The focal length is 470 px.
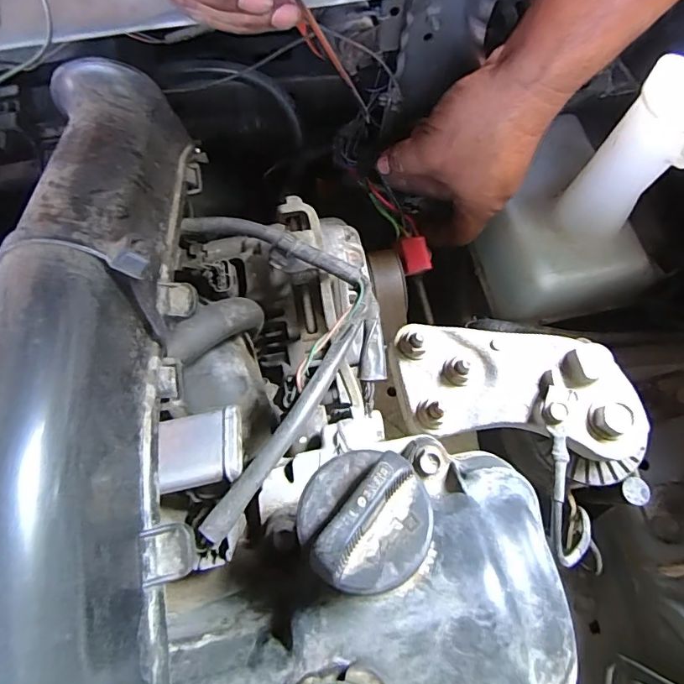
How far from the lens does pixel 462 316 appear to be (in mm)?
418

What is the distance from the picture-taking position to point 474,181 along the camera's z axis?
1.003 ft

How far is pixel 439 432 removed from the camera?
0.917 feet

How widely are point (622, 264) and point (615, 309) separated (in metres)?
0.075

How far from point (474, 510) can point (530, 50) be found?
0.243 metres

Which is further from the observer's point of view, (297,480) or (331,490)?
(297,480)

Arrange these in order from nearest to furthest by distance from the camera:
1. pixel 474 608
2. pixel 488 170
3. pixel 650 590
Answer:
1. pixel 474 608
2. pixel 488 170
3. pixel 650 590

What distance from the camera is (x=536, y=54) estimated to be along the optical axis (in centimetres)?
24.8

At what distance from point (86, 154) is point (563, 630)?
0.796 ft

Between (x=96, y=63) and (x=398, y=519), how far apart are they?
20.4 centimetres

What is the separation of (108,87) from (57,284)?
0.342 feet

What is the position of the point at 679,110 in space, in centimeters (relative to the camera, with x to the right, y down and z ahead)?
(17.5, -12.1, 23.3)

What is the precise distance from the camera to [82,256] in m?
0.130

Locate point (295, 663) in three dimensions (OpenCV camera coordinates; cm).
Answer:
(-1.6, 10.9, 17.1)

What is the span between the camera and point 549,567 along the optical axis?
0.193m

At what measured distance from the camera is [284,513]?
22.2cm

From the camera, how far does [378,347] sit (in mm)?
251

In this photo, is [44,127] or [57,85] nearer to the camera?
[57,85]

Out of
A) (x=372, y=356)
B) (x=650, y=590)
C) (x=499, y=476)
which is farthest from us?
(x=650, y=590)

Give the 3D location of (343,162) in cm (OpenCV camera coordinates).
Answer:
(0.2, -16.3, 41.2)

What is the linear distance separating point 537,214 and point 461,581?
0.905 ft

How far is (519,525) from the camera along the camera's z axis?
7.90 inches

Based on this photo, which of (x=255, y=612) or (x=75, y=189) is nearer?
(x=75, y=189)
